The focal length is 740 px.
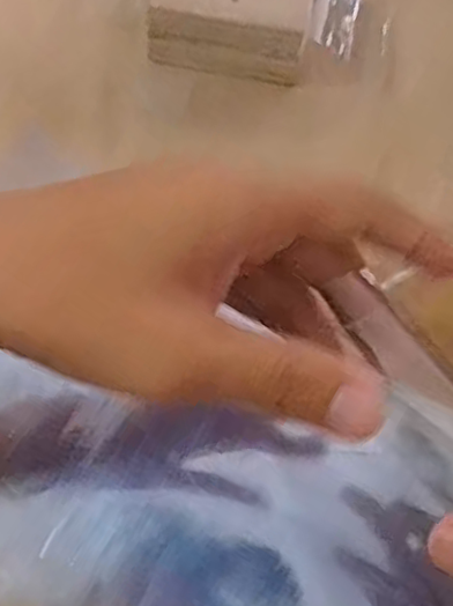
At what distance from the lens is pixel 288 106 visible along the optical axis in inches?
14.78

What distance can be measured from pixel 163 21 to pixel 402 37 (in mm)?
132

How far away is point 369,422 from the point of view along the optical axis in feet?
0.634

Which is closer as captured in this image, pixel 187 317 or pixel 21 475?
pixel 187 317

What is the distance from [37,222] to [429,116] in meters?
0.254

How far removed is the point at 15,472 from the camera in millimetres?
283

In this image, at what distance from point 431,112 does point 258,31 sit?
9.7 cm

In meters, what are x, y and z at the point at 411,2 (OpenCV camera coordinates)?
(0.103, -0.166, 0.425)

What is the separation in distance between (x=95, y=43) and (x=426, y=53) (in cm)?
17.6

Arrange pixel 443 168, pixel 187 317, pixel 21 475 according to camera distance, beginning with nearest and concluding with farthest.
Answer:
pixel 187 317 → pixel 21 475 → pixel 443 168

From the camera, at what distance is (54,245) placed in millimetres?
193

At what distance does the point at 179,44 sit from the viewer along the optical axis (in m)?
0.376

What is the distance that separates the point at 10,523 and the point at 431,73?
0.996 feet

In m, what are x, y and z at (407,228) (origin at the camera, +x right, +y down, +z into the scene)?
(0.054, -0.022, 0.224)

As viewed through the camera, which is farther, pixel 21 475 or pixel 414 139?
pixel 414 139

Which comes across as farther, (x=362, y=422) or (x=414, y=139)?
(x=414, y=139)

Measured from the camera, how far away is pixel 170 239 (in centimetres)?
19.1

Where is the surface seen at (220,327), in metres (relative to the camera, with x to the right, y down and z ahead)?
(-0.002, 0.007, 0.191)

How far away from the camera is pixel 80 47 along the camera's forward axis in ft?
1.294

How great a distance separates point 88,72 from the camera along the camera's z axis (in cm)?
39.0

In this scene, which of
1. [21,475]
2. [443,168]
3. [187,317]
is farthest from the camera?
[443,168]

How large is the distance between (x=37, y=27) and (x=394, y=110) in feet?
0.639

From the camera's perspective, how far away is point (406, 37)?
1.340 ft
